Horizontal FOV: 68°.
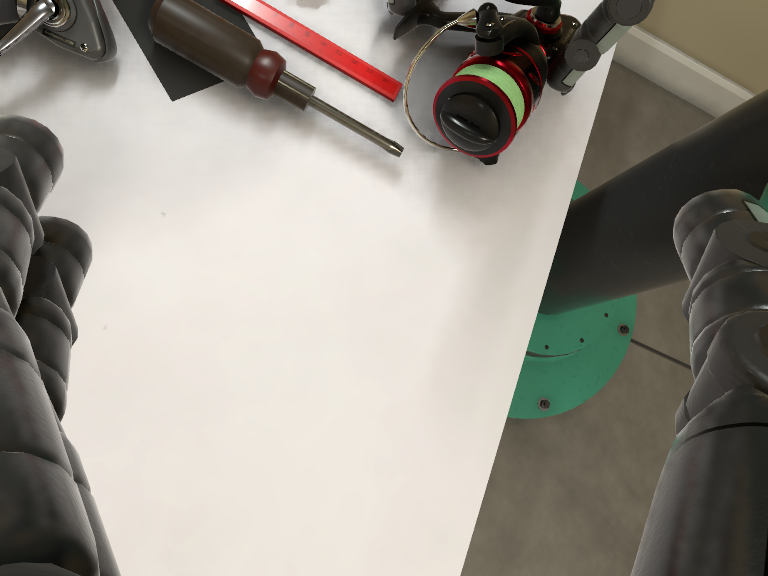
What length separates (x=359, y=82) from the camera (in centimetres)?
32.6

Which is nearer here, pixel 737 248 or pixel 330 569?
pixel 737 248

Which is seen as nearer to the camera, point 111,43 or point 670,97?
point 111,43

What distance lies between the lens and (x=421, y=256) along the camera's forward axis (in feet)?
1.04

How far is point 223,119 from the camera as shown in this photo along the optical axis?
0.30 metres

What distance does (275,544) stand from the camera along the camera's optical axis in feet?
0.88

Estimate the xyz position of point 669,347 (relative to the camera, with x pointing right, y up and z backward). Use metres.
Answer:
(0.628, -0.131, -1.253)

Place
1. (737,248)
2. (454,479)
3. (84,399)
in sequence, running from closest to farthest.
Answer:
(737,248) < (84,399) < (454,479)

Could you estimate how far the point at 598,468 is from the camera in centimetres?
115.1

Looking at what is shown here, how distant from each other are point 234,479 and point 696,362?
0.750 ft

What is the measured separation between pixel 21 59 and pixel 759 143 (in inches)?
23.34

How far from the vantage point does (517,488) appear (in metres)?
1.10

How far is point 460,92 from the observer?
0.28 meters

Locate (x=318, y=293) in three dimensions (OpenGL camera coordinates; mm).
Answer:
(-34, -3, -298)

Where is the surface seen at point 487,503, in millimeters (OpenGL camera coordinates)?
(195, -407, -1075)

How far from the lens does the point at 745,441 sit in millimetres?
66

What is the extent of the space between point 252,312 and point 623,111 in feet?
4.29

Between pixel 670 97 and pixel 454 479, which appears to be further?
pixel 670 97

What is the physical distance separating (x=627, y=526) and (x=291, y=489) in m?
1.09

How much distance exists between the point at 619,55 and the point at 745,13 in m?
0.26

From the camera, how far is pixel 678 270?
2.305ft

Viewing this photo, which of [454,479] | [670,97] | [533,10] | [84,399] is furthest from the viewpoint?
[670,97]

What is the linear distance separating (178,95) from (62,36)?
2.21 inches
